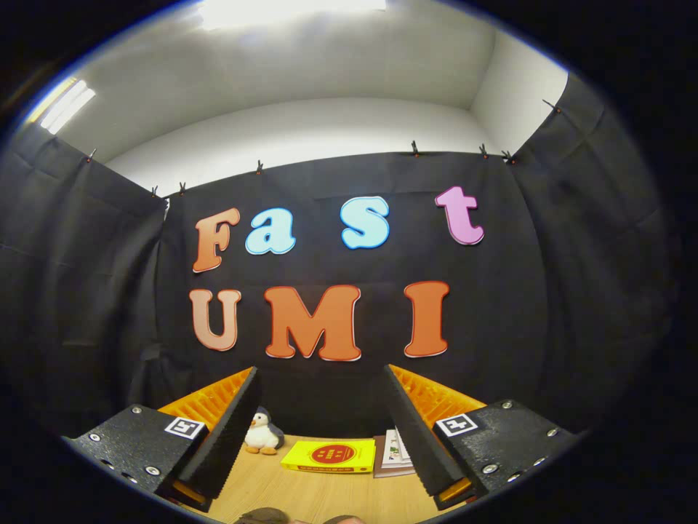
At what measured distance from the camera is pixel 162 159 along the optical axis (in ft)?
6.547

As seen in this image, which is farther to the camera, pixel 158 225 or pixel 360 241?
pixel 158 225

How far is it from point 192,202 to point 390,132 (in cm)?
179.4

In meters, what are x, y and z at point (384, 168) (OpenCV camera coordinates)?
(0.171, -0.481, 0.995)

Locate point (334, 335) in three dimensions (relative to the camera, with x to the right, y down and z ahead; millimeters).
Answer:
(-50, 306, 826)

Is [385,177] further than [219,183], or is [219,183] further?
[219,183]

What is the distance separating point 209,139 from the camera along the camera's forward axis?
1.999 meters

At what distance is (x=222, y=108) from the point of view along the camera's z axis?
2019 mm

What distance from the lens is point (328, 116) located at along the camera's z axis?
1.989m

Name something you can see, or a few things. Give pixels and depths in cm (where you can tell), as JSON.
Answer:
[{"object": "wooden table", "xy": [299, 491]}, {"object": "small plush penguin", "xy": [263, 433], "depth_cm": 52.4}, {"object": "yellow book", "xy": [330, 455]}, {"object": "white booklet", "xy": [395, 451]}]

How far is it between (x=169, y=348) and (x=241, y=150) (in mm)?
2033

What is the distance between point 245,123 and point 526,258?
9.268ft

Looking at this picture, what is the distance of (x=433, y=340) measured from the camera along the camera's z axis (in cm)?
77.4

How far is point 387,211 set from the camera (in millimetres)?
928

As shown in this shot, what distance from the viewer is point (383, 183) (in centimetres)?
97.2

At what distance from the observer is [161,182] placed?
187.3cm

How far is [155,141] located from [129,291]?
3.052 meters

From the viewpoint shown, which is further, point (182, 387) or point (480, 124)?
point (480, 124)
